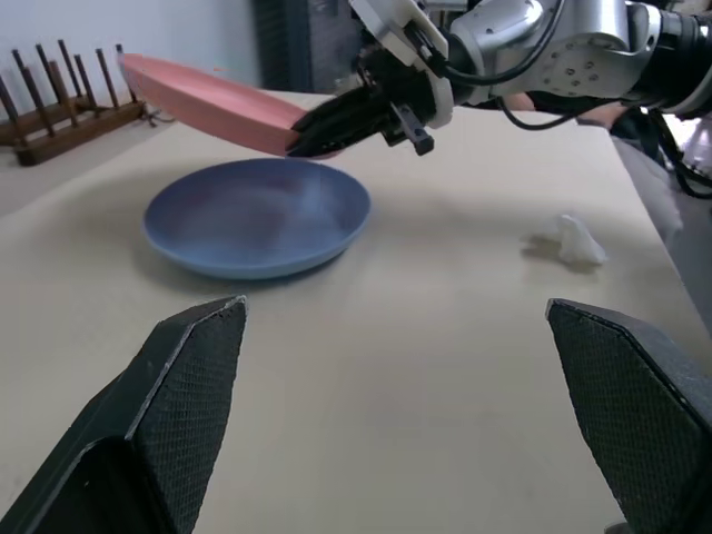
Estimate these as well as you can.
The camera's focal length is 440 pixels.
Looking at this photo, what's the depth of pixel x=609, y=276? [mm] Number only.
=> 334
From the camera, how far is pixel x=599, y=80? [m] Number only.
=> 0.315
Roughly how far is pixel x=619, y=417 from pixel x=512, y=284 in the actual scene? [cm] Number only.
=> 26.0
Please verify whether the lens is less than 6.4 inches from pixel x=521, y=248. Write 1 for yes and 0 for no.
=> 0
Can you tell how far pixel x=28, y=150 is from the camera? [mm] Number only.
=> 501
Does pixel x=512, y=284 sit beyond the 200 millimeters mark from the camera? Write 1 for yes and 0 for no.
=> 1
